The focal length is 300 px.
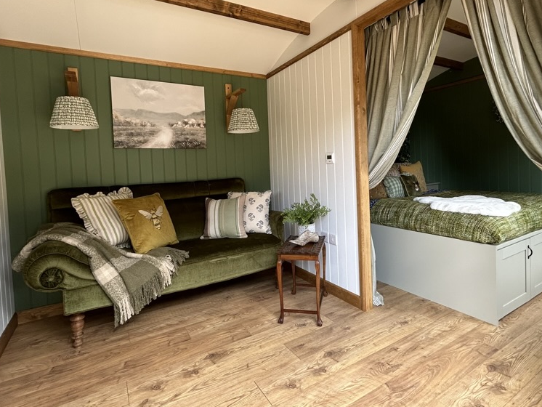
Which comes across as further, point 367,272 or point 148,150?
point 148,150

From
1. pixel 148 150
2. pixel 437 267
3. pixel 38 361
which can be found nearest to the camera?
pixel 38 361

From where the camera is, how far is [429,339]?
7.01 feet

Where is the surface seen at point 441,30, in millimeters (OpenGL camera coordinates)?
(1183, 1205, -1960)

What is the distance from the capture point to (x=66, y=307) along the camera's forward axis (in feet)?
7.32

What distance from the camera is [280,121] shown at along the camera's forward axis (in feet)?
11.8

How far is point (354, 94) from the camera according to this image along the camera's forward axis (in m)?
2.43

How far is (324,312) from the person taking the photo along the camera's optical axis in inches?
103

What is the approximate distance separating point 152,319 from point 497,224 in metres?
2.81

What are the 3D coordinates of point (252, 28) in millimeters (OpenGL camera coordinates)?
(-191, 1834, -3012)

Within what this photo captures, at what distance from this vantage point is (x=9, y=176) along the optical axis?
104 inches

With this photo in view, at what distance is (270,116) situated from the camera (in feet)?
12.5

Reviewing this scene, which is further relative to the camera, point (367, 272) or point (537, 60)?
point (367, 272)

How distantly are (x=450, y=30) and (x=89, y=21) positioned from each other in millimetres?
3528

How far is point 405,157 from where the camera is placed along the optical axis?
507 centimetres

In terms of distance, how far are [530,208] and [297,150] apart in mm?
2166

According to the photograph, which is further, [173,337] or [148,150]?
[148,150]

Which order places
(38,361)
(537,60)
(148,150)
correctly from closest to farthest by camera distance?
(537,60), (38,361), (148,150)

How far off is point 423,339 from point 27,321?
125 inches

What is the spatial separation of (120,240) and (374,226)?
7.84ft

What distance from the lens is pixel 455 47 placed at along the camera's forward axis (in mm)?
3875

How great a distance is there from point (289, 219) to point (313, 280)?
825mm

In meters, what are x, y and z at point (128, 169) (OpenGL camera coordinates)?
(-1.46, 0.36, -3.15)
